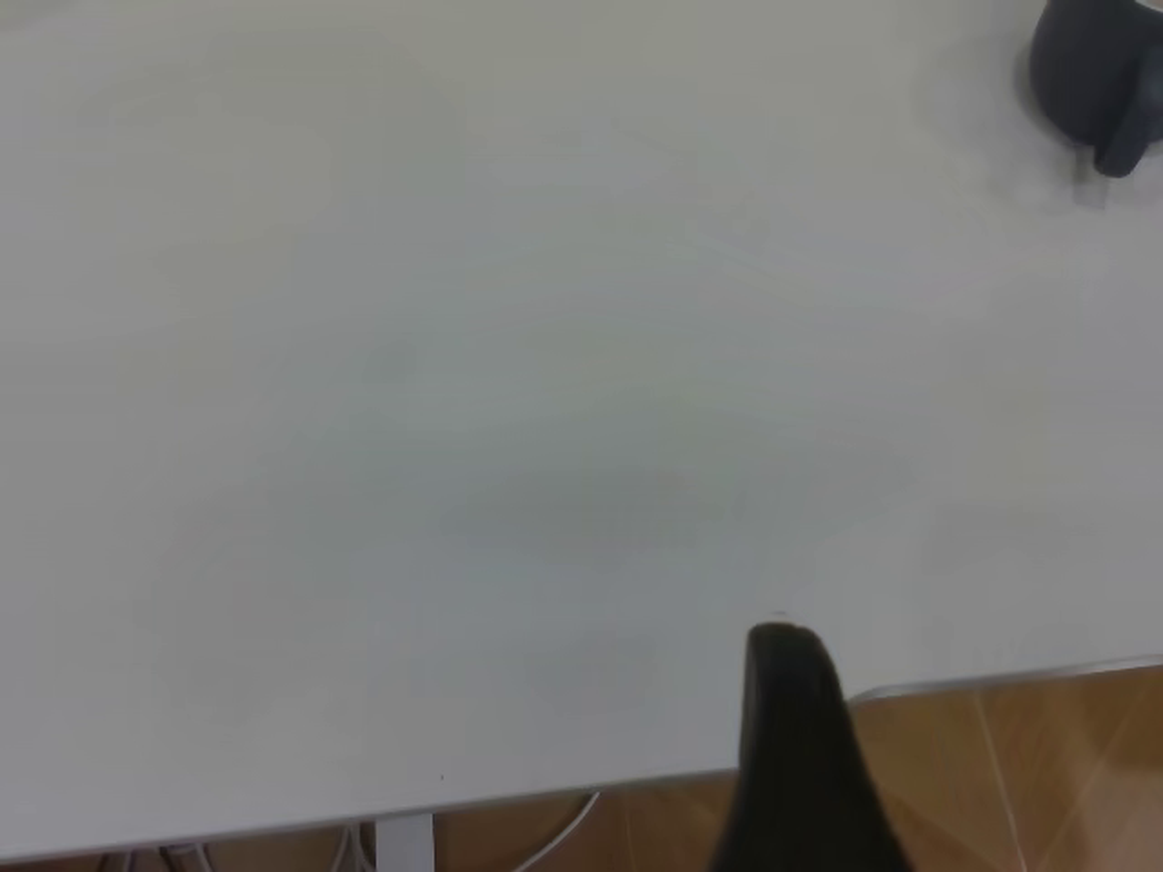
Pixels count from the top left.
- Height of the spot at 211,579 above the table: 0.0 centimeters
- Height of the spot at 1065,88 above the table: 4.3 centimeters
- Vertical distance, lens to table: 44.4 centimeters
